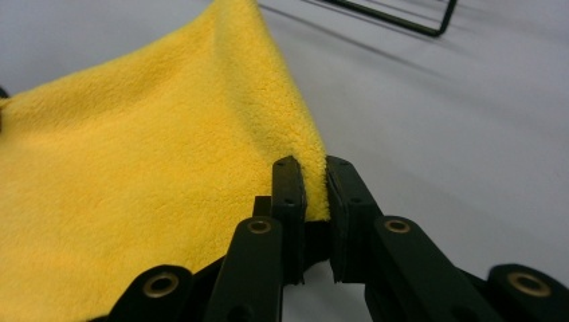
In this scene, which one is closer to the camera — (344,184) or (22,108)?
(344,184)

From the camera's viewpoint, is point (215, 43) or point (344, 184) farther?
point (215, 43)

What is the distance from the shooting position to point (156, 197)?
135 millimetres

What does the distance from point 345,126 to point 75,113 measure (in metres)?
0.159

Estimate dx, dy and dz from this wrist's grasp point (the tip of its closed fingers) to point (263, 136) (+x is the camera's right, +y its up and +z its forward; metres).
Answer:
(-0.018, 0.018, 0.018)

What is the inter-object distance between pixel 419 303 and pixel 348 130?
0.115 m

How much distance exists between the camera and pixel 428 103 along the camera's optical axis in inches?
6.04

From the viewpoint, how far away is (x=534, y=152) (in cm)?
13.2

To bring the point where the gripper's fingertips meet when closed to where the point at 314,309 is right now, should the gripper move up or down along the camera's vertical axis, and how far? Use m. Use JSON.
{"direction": "down", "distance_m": 0.054}

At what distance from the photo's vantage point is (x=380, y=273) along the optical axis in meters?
0.068

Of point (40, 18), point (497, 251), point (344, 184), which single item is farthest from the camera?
point (40, 18)

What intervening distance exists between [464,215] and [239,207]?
9.6cm

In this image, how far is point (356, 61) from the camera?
17.7 cm

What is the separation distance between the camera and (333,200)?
8.5cm

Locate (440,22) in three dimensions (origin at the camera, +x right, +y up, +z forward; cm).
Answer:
(9.7, 8.6, 17.9)

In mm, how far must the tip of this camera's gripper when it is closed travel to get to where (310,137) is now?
16

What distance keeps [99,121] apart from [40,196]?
0.051m

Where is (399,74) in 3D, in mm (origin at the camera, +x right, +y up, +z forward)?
(66, 49, 166)

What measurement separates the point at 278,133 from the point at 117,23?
0.214 metres

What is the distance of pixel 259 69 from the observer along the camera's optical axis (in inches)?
5.59

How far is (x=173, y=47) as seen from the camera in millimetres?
178

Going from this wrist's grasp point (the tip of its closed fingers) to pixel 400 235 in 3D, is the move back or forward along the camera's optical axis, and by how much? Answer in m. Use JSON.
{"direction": "back", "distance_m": 0.047}

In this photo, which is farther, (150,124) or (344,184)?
(150,124)

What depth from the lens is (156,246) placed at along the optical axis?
0.381 feet

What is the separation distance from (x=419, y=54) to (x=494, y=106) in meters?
0.050

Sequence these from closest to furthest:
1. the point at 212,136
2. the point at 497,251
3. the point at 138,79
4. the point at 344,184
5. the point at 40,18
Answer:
the point at 344,184 < the point at 497,251 < the point at 212,136 < the point at 138,79 < the point at 40,18

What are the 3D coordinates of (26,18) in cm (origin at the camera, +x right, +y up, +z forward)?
(-24.9, 13.8, 28.0)
